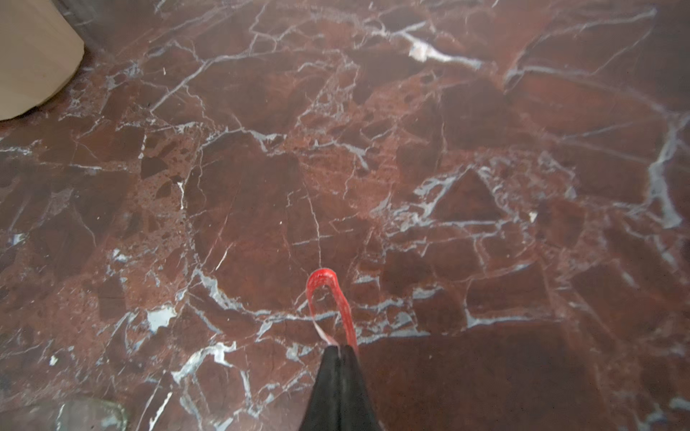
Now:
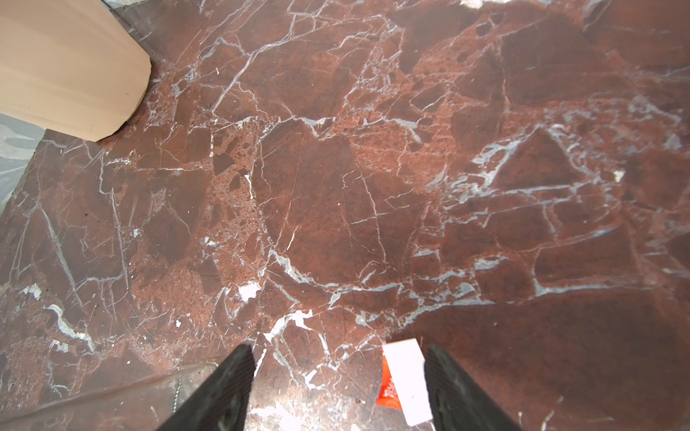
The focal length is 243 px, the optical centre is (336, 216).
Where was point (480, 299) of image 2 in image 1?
[417, 330]
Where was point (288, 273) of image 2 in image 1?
[213, 297]
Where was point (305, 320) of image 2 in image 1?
[226, 354]
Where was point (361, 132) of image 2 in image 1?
[311, 152]
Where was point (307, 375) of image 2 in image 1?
[219, 426]
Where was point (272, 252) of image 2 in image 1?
[197, 272]
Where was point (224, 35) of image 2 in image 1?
[178, 38]
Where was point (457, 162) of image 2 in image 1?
[400, 191]
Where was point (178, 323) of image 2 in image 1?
[53, 360]
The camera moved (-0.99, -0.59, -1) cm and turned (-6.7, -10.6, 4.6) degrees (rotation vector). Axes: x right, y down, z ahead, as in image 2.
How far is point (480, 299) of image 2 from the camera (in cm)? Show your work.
Match in image 1: (417, 330)
Lens distortion: small, but non-square pixels can throw off triangulation
Depth by eye ≈ 14.5 cm
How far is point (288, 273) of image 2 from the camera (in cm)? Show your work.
Match in image 1: (213, 297)
Lens distortion: small
Corrected for the turn = (213, 297) rotated by (6.7, 10.6, -4.6) degrees = (273, 269)
Shift in x = 273 - 288 = -15 px
Pixels from centre = 273 - 336 = -63 px
Depth = (focal length · move right - pixels from centre · move ahead) / shift = (243 · (-0.99) - (-63) · (-1)) / (-15) = (-240.57 - 63) / (-15) = -303.57 / (-15) = 20.2 cm
